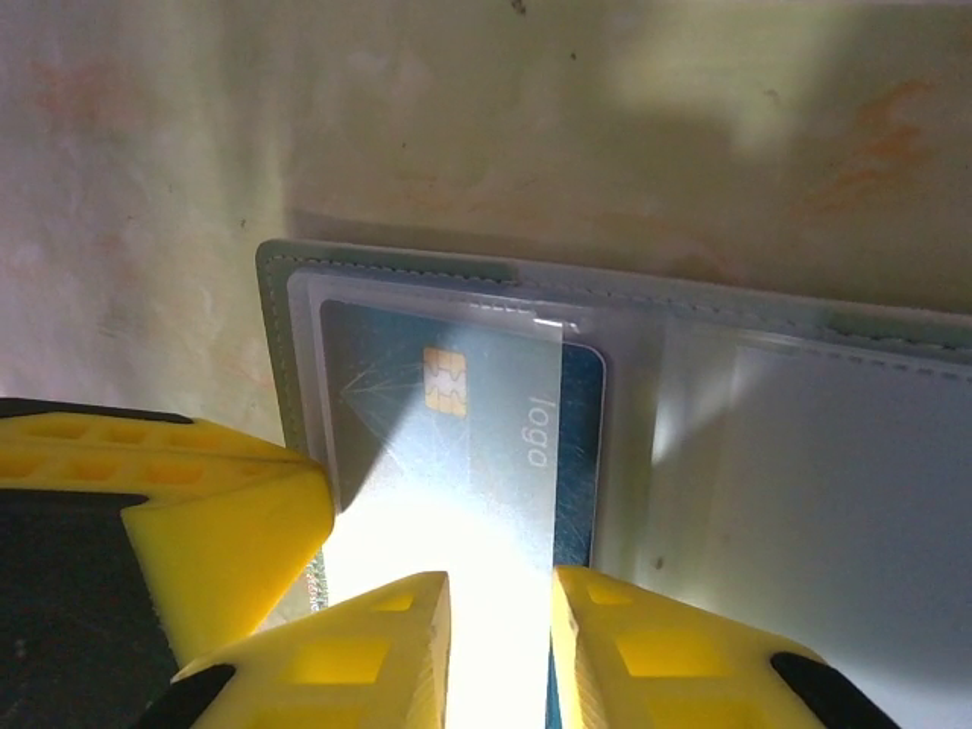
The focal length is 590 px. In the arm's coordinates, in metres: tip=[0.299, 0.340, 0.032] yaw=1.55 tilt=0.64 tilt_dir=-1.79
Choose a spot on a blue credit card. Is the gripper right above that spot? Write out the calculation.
Blue credit card: pixel (456, 416)
Where the gripper would land: (532, 566)
Offset right in the picture: about -0.013 m
Offset up in the picture: about 0.025 m
Picture right, in the arm's axes = (cos(yaw), sin(yaw)) = (cos(1.55), sin(1.55)) = (0.021, 1.000)
Picture up, in the arm's axes = (-sin(yaw), cos(yaw)) = (-1.000, 0.021)
Move = offset right * picture right + offset up * picture up = -0.013 * (0.021, 1.000) + 0.025 * (-1.000, 0.021) = (-0.025, -0.012) m
New position = tip + move = (0.299, 0.340) + (-0.025, -0.012) = (0.274, 0.328) m
Length of the move = sqrt((-0.025)^2 + (-0.012)^2) = 0.028 m
Lined up (within 0.02 m)? 0.028 >= 0.02, so no
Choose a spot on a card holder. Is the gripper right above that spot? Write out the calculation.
Card holder: pixel (820, 456)
Where the gripper would land: (532, 566)
Offset right in the picture: about 0.039 m
Offset up in the picture: about 0.029 m
Picture right, in the arm's axes = (cos(yaw), sin(yaw)) = (cos(1.55), sin(1.55)) = (0.021, 1.000)
Picture up, in the arm's axes = (-sin(yaw), cos(yaw)) = (-1.000, 0.021)
Move = offset right * picture right + offset up * picture up = 0.039 * (0.021, 1.000) + 0.029 * (-1.000, 0.021) = (-0.028, 0.040) m
New position = tip + move = (0.299, 0.340) + (-0.028, 0.040) = (0.271, 0.380) m
Length of the move = sqrt((-0.028)^2 + 0.040^2) = 0.049 m
Lined up (within 0.02 m)? 0.049 >= 0.02, so no
